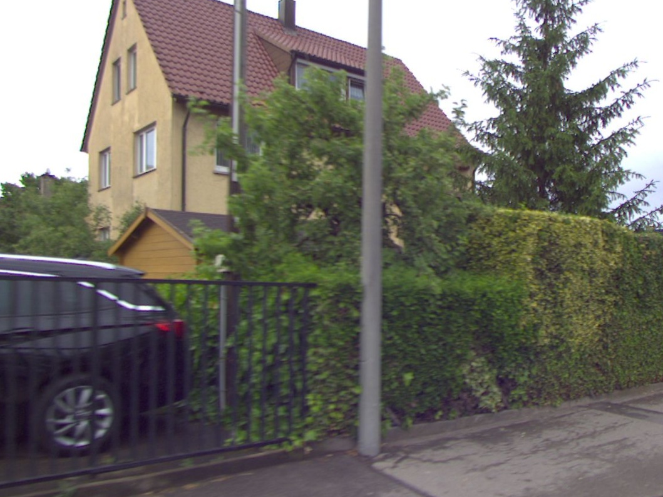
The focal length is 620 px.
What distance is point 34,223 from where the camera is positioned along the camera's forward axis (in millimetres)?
14096

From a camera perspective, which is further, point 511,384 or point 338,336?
point 511,384

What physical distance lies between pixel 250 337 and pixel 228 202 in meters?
1.15

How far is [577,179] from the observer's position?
1206 cm

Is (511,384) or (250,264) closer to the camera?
(250,264)

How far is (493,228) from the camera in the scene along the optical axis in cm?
685

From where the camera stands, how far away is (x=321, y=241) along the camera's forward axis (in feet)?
20.4

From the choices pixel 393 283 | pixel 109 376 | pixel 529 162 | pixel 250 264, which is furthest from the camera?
pixel 529 162

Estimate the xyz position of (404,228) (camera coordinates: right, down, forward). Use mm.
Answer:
(747, -188, 6306)

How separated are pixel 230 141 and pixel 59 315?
6.46ft

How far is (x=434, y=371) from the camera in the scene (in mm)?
5713

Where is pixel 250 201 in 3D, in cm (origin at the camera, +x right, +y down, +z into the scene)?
(-87, -49, 695)

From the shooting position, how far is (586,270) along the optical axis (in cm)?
709

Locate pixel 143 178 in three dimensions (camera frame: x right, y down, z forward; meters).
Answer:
(-5.76, -2.06, 19.89)

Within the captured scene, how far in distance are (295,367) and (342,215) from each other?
1.52 m

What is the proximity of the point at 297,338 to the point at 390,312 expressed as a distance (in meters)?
0.84

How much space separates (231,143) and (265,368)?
216cm

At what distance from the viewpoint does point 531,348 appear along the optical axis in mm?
6627

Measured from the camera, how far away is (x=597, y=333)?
736cm

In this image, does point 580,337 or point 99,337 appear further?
point 580,337

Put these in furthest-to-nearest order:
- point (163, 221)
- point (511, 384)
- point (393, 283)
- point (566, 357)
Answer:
point (163, 221), point (566, 357), point (511, 384), point (393, 283)

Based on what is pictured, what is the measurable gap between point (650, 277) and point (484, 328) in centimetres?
331

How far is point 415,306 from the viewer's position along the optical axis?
551 centimetres
